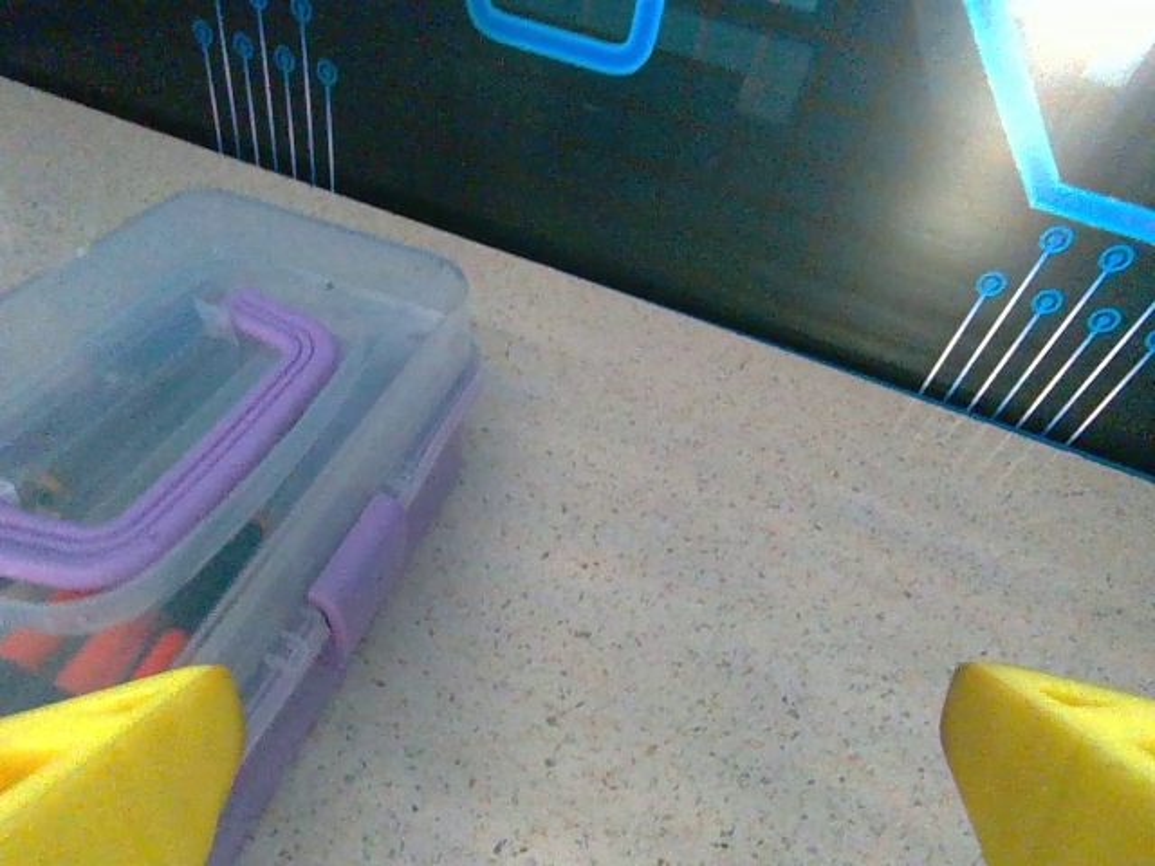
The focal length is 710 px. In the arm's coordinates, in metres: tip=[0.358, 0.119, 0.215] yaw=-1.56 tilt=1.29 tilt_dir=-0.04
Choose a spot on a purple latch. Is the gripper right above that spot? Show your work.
Purple latch: at (361, 549)
Spot straight below the gripper: below the image
Error right in the image ≈ -0.061 m
Error up in the image ≈ 0.116 m
Image right, in the arm's axes = (cos(yaw), sin(yaw)) = (cos(-1.56), sin(-1.56)) = (0.011, -1.000)
Image up, in the arm's axes = (-sin(yaw), cos(yaw)) = (1.000, 0.011)
Move = error right × image right + error up × image up = -0.061 × (0.011, -1.000) + 0.116 × (1.000, 0.011) = (0.115, 0.062) m
Goal = tip + move = (0.358, 0.119) + (0.115, 0.062) = (0.473, 0.181) m
Distance to move = √(0.115² + 0.062²) = 0.131 m
Lined up (within 0.02 m)? 0.131 ≥ 0.02, so no
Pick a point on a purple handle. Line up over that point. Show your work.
Purple handle: at (217, 460)
Spot straight below the gripper: below the image
Error right in the image ≈ -0.106 m
Error up in the image ≈ 0.118 m
Image right, in the arm's axes = (cos(yaw), sin(yaw)) = (cos(-1.56), sin(-1.56)) = (0.011, -1.000)
Image up, in the arm's axes = (-sin(yaw), cos(yaw)) = (1.000, 0.011)
Move = error right × image right + error up × image up = -0.106 × (0.011, -1.000) + 0.118 × (1.000, 0.011) = (0.117, 0.107) m
Goal = tip + move = (0.358, 0.119) + (0.117, 0.107) = (0.475, 0.226) m
Distance to move = √(0.117² + 0.107²) = 0.159 m
Lined up before moving (within 0.02 m)? 0.159 ≥ 0.02, so no
